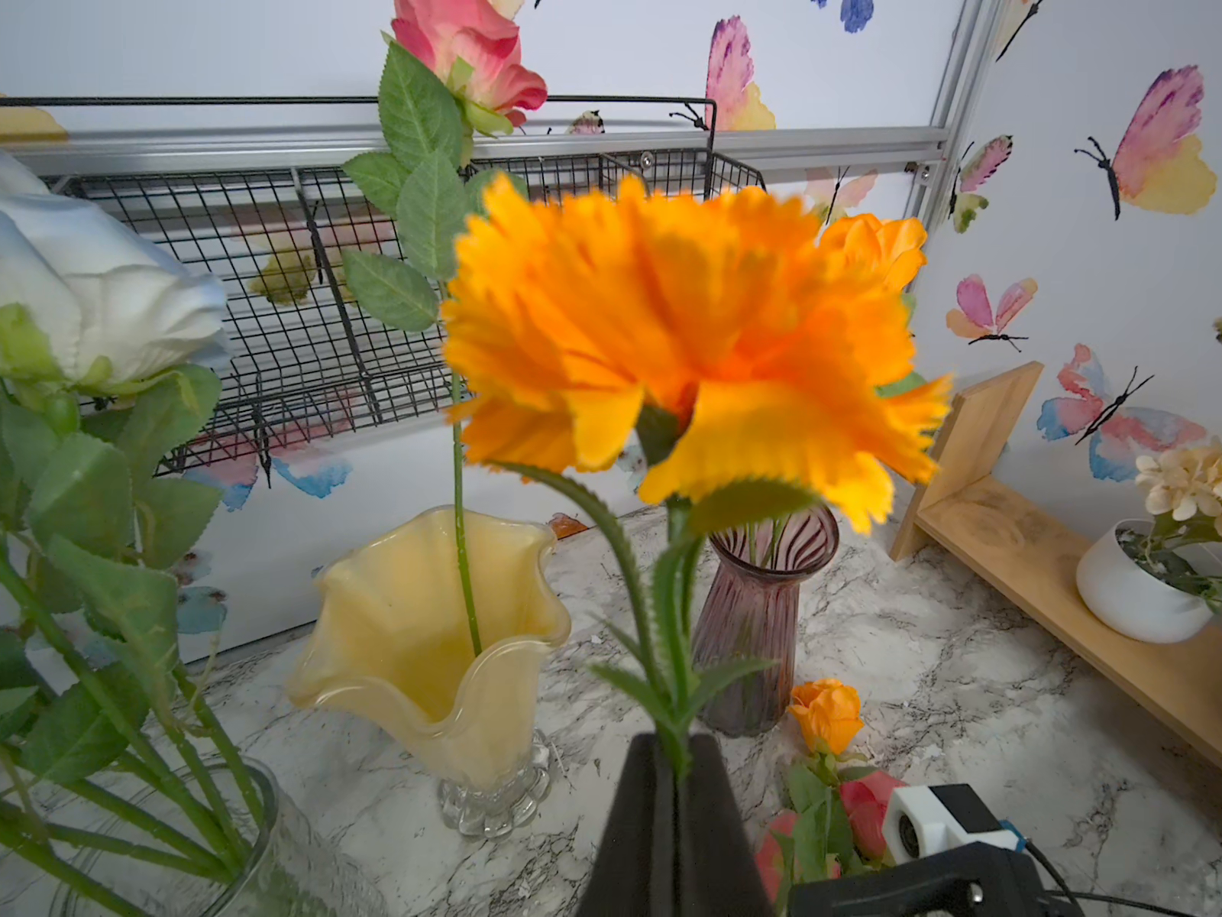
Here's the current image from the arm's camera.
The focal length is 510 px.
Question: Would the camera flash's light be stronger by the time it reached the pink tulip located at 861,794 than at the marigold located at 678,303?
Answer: No.

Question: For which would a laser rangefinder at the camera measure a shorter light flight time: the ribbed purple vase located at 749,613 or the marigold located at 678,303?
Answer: The marigold.

